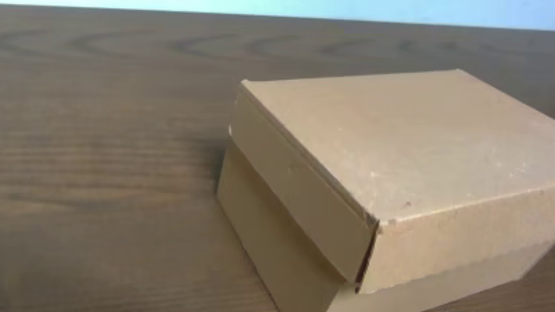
> In this picture, how far from the camera is the box at [407, 185]? Round it.
21 cm
> Does the box at [407, 185] have a width larger than 30 cm?
nope
